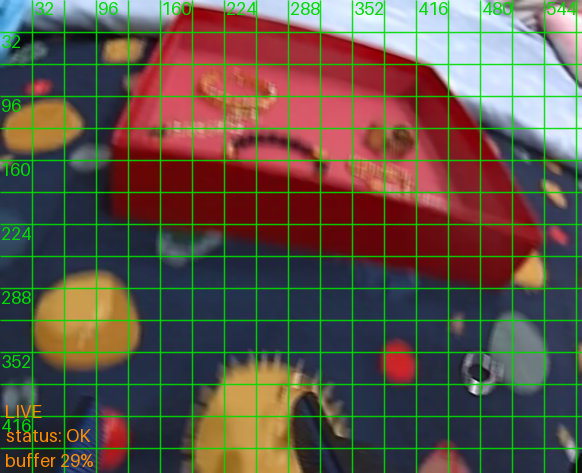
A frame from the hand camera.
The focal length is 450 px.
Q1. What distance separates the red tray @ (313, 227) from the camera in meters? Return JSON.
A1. {"answer_m": 0.228}

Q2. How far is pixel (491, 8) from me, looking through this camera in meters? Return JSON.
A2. {"answer_m": 1.040}

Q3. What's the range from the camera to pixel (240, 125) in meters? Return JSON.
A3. {"answer_m": 0.315}

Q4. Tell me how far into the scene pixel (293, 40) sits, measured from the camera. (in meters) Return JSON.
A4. {"answer_m": 0.389}

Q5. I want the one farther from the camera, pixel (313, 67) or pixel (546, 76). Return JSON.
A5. {"answer": "pixel (546, 76)"}

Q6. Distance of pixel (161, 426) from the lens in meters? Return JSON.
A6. {"answer_m": 0.153}

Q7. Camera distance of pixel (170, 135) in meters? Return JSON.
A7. {"answer_m": 0.283}

